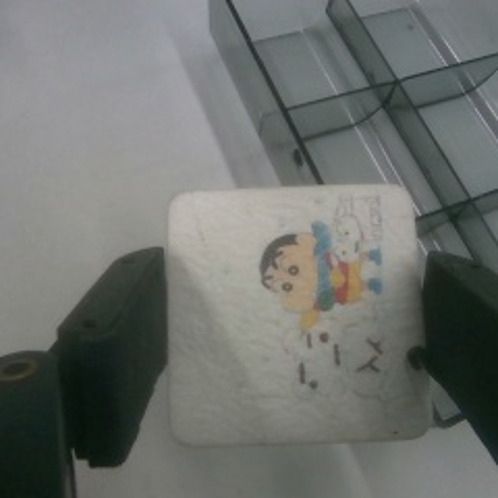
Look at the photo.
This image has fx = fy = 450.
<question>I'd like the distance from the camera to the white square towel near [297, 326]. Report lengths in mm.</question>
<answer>Approximately 85 mm.</answer>
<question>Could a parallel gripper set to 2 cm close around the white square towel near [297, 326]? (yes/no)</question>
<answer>No</answer>
